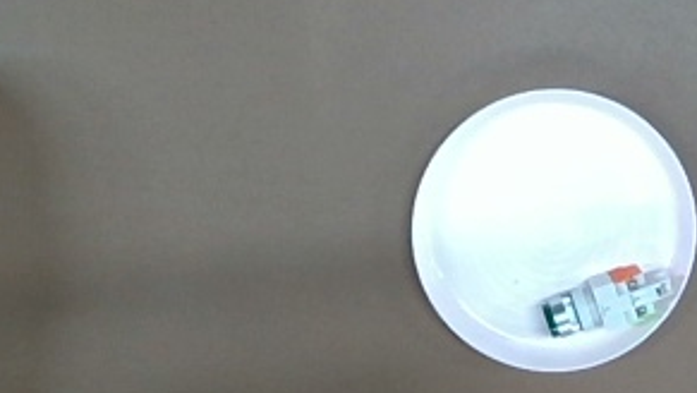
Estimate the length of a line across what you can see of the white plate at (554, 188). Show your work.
True span ~ 18.5 cm
Opposite edges: (413, 230), (695, 230)
Span in pixels = 695 - 413 = 282 px
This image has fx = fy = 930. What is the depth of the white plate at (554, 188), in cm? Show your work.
Distance = focal length * true span / span in pixels = 930 * 18.5 / 282 = 61.0 cm
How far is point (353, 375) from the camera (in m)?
0.636
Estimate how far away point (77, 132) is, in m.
0.618
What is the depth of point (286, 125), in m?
0.614
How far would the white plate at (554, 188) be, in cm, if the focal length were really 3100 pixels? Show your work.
Distance = focal length * true span / span in pixels = 3100 * 18.5 / 282 = 203.4 cm
